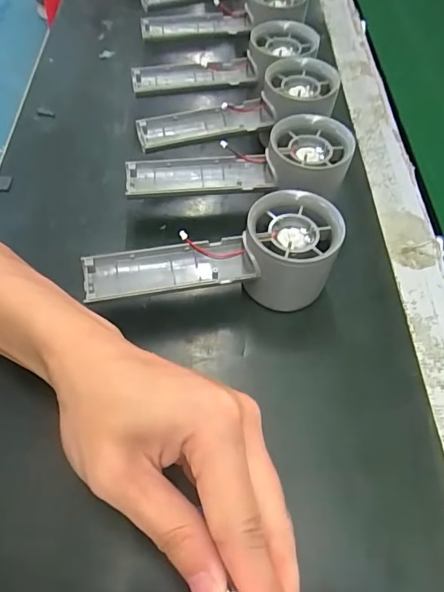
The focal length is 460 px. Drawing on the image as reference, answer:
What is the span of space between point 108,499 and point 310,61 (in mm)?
351

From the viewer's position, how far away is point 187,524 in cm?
16.8

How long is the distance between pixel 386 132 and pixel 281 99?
0.368 ft

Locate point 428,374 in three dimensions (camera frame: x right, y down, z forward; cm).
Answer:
(12.8, 4.9, 28.7)

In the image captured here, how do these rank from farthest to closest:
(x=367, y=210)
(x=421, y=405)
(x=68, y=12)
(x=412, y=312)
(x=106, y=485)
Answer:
(x=68, y=12)
(x=367, y=210)
(x=412, y=312)
(x=421, y=405)
(x=106, y=485)

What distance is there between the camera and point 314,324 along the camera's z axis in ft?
0.98

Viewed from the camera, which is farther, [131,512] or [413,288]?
[413,288]

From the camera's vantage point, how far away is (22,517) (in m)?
0.30

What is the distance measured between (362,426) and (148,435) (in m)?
0.15

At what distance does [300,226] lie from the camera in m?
0.29

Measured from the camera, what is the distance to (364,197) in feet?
1.22

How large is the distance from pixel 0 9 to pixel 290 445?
2.13 m

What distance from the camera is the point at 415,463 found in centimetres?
25.4

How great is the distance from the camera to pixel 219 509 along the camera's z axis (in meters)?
0.16

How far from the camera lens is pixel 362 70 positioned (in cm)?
46.1

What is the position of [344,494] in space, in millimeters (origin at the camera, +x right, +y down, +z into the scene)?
(65, 106, 243)

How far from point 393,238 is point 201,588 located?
0.27 meters

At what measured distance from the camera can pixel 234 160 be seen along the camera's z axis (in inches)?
13.43

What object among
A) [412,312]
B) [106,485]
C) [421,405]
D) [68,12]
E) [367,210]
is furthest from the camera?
[68,12]

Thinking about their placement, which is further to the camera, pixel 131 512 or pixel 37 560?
pixel 37 560

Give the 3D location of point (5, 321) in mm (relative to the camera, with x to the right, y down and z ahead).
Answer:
(-108, 13, 222)

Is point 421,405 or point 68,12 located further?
point 68,12
